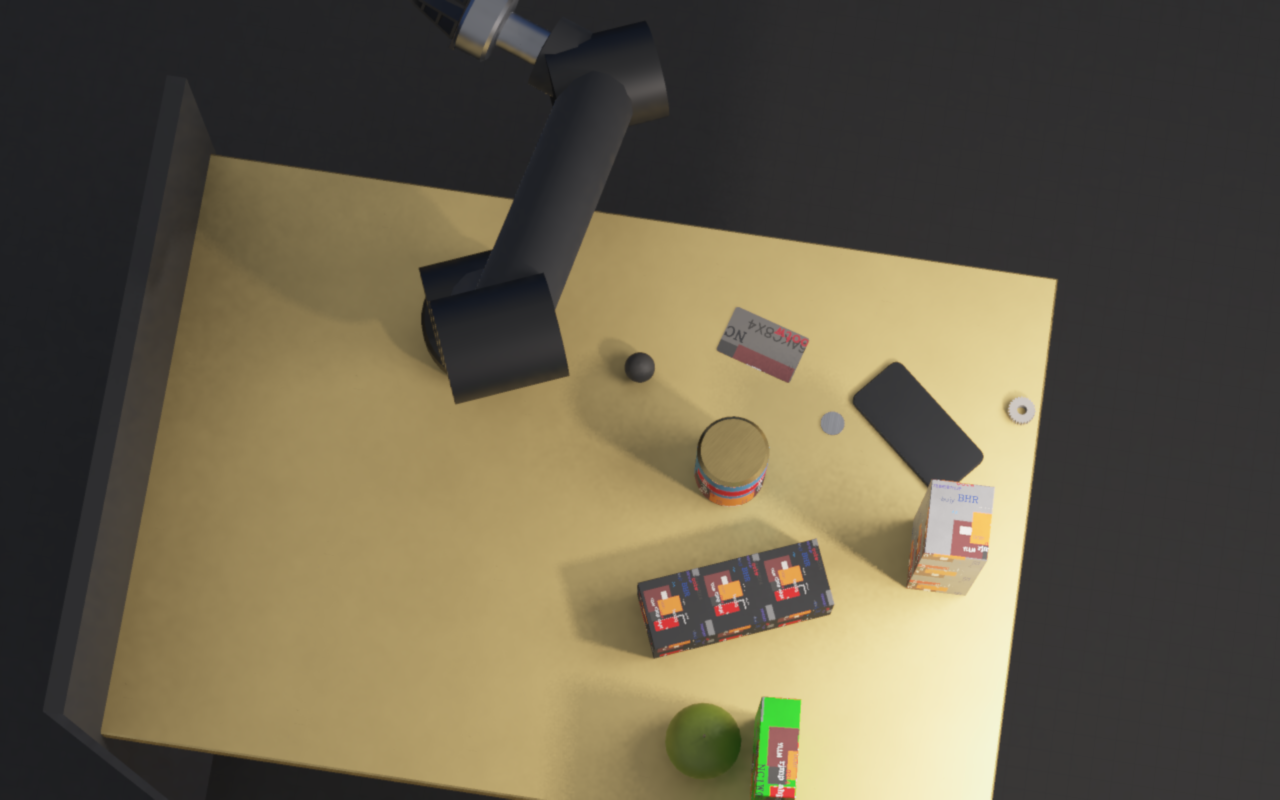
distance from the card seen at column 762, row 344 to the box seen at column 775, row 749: 0.5m
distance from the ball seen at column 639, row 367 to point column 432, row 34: 1.1m
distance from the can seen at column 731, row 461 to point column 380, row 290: 0.4m
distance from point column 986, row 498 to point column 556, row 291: 0.5m
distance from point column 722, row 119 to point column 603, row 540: 1.1m
